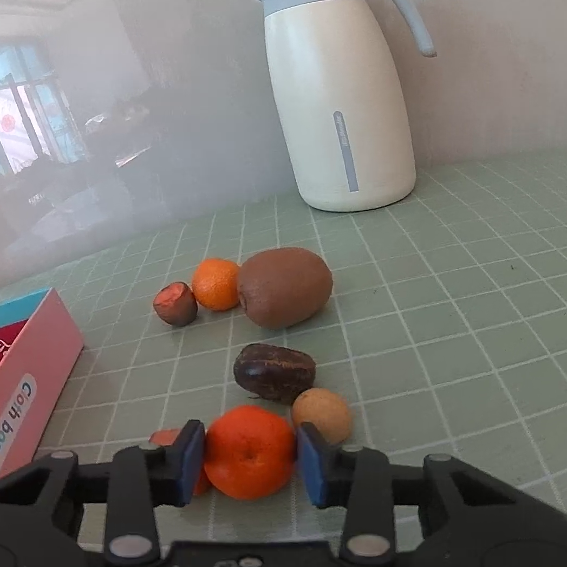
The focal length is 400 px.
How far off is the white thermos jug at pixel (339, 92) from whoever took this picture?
Estimated at 30.7 centimeters.
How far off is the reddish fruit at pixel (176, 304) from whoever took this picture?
Estimated at 28.4 centimeters.
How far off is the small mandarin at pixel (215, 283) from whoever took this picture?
Estimated at 28.1 centimeters.
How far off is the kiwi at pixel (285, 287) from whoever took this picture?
Estimated at 23.7 centimeters.
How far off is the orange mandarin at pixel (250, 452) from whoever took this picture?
Estimated at 13.2 centimeters.
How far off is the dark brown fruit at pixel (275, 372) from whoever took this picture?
Estimated at 18.8 centimeters.
